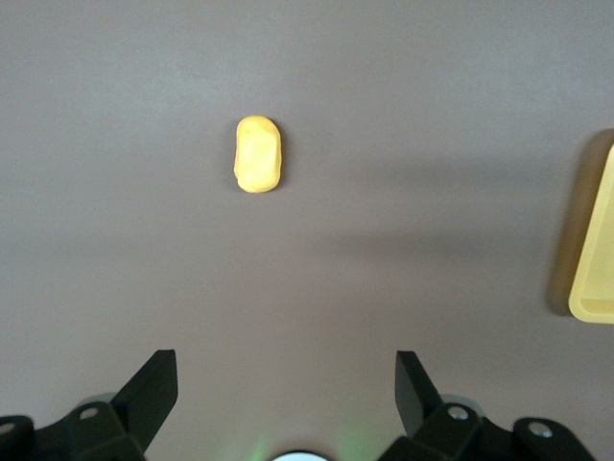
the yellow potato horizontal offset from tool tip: Left by 0.049 m
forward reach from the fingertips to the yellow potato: 0.280 m
